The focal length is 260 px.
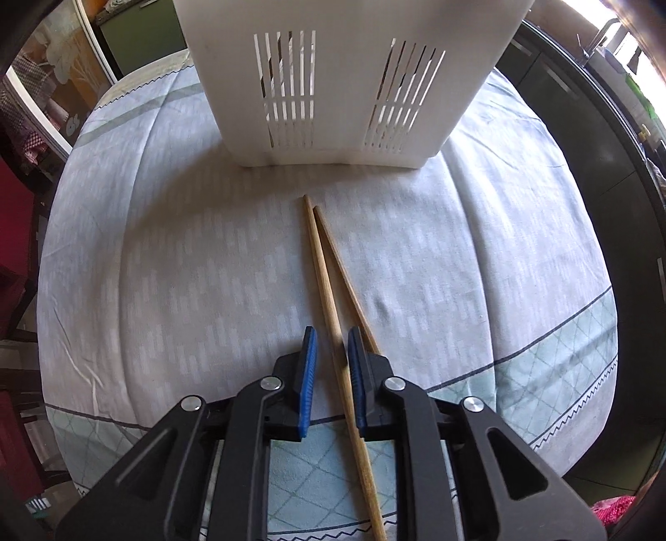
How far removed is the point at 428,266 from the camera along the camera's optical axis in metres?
0.15

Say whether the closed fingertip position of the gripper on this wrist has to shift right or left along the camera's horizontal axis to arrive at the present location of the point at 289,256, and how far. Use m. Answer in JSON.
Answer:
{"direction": "left", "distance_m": 0.023}

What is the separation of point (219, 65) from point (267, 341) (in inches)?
5.42

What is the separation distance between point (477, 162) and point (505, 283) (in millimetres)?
102

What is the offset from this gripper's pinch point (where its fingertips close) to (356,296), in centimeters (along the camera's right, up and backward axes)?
(1.4, 2.2, -0.9)

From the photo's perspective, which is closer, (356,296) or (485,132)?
(356,296)

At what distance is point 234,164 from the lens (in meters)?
0.16

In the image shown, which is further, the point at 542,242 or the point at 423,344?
the point at 542,242

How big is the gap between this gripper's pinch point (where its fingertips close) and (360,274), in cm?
4.0

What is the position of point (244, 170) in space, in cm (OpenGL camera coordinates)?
(-5.8, 6.9, -15.5)

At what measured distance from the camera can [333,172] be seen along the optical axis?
0.517 ft

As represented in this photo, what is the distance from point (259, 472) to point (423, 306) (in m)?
0.12

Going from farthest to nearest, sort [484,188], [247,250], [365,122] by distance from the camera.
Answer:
1. [484,188]
2. [247,250]
3. [365,122]

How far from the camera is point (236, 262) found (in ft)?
0.46

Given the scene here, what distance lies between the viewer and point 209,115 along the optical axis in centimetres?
16.8

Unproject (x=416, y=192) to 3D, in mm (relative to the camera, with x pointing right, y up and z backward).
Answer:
(57, 54, -158)

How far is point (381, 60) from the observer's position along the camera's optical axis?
7.8 centimetres

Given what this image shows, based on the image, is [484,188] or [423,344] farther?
[484,188]

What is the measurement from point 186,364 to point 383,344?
112mm

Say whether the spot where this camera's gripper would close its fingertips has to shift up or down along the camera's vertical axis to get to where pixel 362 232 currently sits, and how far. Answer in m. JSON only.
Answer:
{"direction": "up", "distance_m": 0.058}

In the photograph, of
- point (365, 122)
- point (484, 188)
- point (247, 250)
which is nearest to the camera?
point (365, 122)

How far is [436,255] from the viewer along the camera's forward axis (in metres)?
0.15

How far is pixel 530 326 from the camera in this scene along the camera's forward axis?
142 millimetres

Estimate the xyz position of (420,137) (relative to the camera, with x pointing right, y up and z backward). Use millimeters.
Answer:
(52, 79, -129)

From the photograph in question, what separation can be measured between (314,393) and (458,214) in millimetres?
145

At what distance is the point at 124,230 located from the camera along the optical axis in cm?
13.9

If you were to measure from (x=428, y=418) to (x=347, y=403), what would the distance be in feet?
0.23
